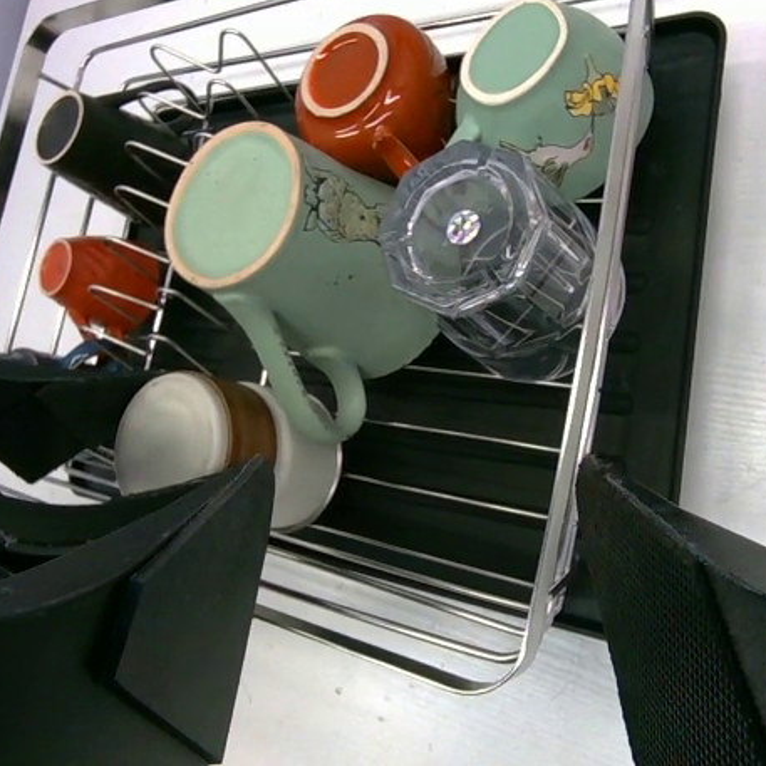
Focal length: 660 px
- Would a 4 centimeters slot accommodate the orange cup at [106, 280] widthwise? Return a boolean.
- false
- Say which is more distant from the camera: the mint-green ceramic mug at [270, 225] or the orange cup at [106, 280].
- the orange cup
